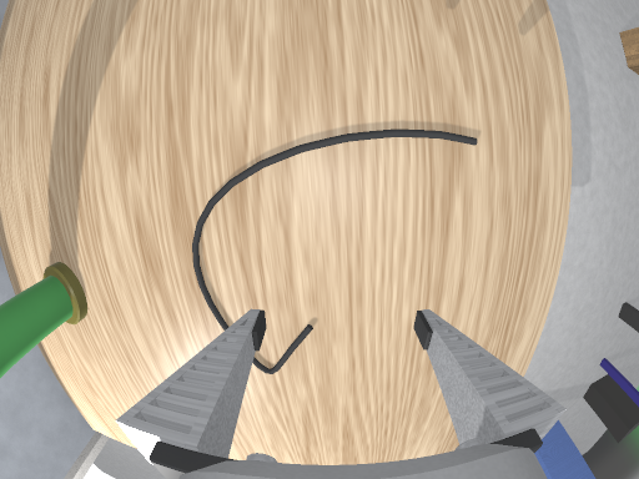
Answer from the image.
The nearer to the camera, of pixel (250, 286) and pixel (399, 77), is pixel (399, 77).
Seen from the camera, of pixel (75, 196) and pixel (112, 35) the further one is pixel (75, 196).
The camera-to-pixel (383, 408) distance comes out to 284 millimeters.
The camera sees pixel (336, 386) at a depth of 273 millimeters.
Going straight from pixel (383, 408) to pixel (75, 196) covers 452 millimeters.
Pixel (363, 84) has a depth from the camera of 187 millimeters.
